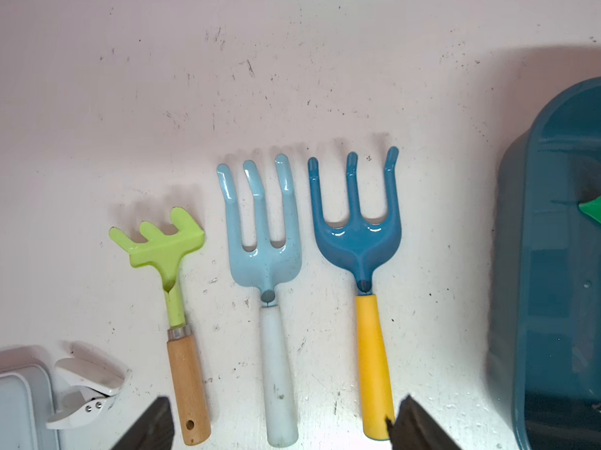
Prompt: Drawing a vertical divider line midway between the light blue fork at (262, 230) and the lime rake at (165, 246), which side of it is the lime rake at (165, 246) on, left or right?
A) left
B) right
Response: A) left

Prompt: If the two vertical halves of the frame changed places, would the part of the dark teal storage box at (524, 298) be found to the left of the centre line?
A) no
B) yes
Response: B) yes

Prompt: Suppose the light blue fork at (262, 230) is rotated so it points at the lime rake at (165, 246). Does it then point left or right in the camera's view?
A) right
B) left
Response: B) left

